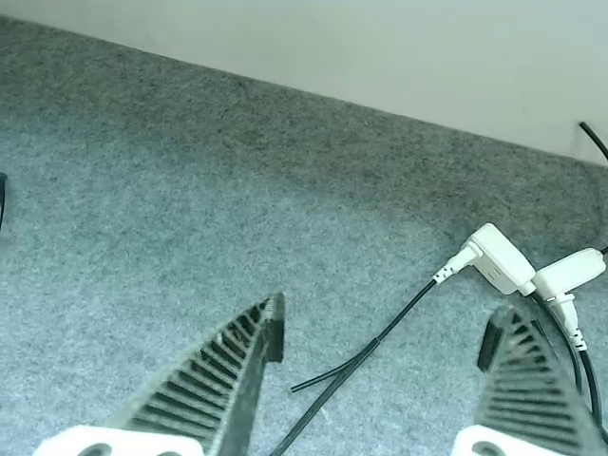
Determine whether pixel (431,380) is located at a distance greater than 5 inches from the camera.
yes
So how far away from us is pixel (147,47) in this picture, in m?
0.416 metres
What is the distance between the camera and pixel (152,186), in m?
0.361 metres
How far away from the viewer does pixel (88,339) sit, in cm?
30.9 centimetres
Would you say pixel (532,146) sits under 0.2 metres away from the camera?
no
